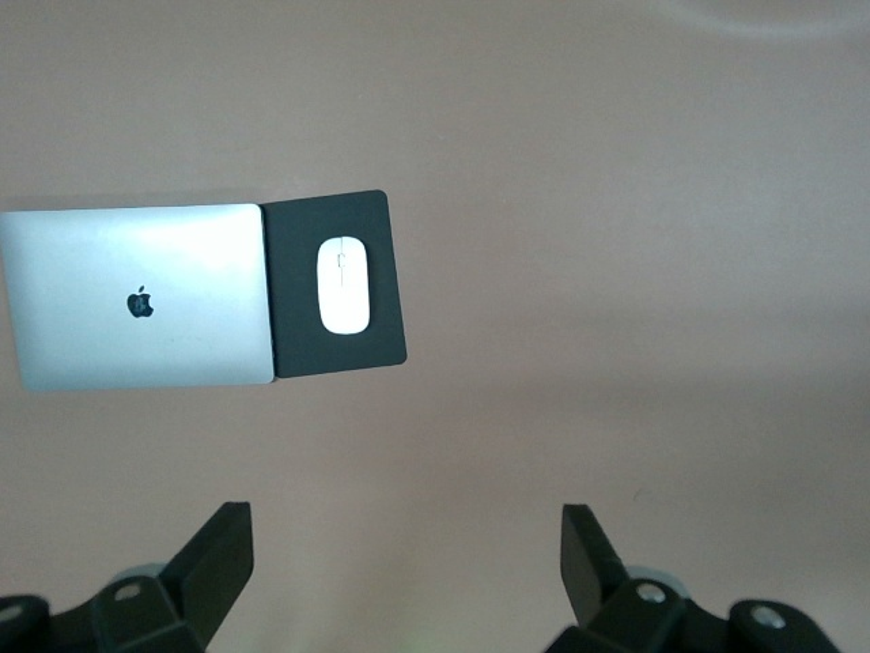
**Question:** Is the white mouse to the right of the silver laptop or to the left of it, in the image?
Options: right | left
**Answer:** right

**Question:** Is the white mouse too wide to fit between gripper fingers that open to 10 cm?
Options: Yes | No
**Answer:** No

